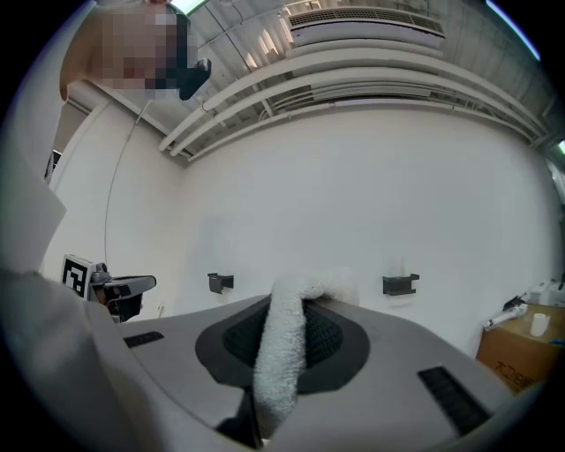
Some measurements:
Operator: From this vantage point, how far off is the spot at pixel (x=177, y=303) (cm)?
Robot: approx. 122 centimetres
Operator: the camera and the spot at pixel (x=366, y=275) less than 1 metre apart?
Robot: yep
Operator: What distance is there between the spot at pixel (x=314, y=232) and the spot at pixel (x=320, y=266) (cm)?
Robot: approx. 22 centimetres
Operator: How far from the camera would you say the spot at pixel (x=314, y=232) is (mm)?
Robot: approx. 852 millimetres
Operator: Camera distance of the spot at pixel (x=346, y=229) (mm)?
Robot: approx. 784 millimetres
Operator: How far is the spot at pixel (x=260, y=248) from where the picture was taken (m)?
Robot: approx. 0.97 metres
